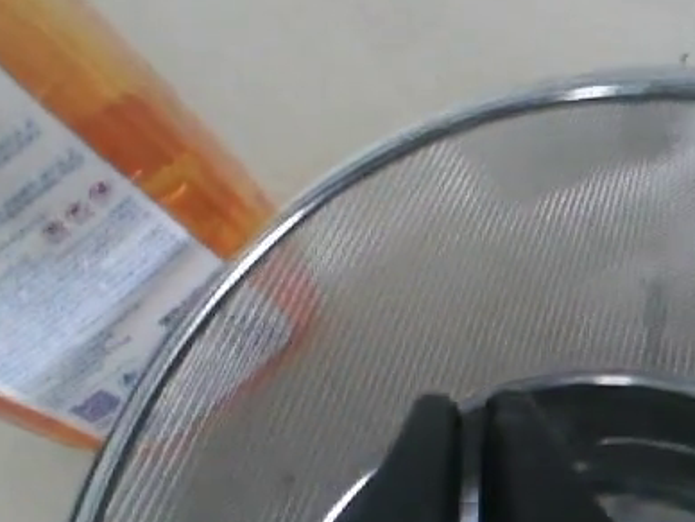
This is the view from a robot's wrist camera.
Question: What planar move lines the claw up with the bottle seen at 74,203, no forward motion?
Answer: left by 8.7cm, then up by 0.7cm

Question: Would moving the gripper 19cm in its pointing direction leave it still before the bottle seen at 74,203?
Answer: no

